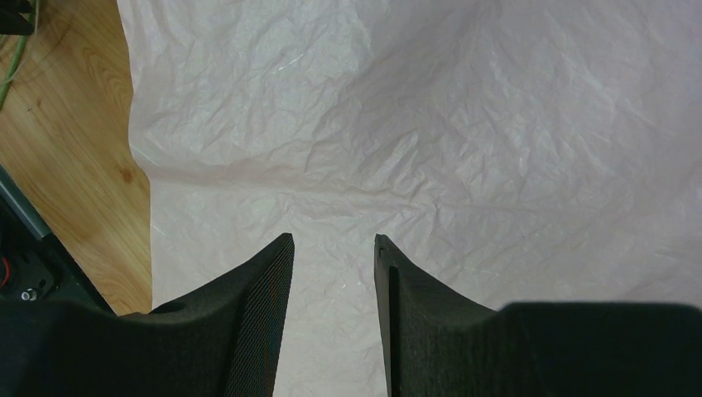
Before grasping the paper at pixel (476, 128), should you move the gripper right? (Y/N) Y.
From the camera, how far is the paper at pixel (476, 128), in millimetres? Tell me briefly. The paper at pixel (476, 128) lies at roughly 273 millimeters from the camera.
